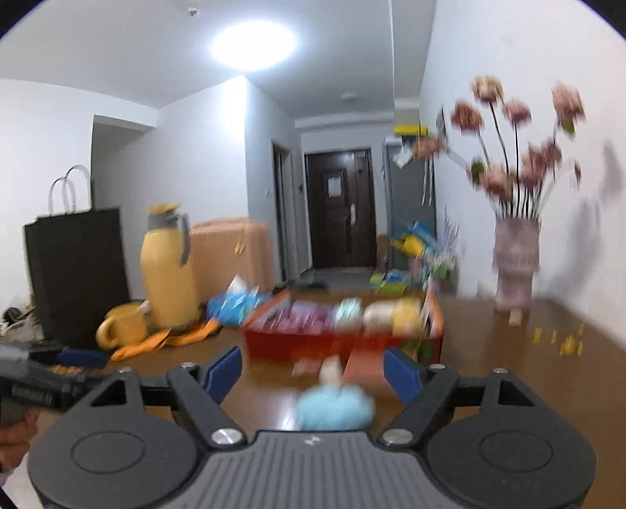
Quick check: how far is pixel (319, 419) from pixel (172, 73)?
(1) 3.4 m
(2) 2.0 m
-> (1) 3.4 m
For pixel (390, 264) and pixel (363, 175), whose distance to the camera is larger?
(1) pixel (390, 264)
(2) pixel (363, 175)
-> (2) pixel (363, 175)
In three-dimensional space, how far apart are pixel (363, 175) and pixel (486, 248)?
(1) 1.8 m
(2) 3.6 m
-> (2) 3.6 m
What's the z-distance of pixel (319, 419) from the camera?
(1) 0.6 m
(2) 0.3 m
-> (2) 0.3 m
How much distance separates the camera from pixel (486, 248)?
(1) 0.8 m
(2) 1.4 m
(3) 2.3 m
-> (2) 1.4 m
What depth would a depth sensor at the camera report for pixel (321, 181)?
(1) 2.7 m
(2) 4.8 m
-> (2) 4.8 m
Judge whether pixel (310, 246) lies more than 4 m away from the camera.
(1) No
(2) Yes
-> (2) Yes
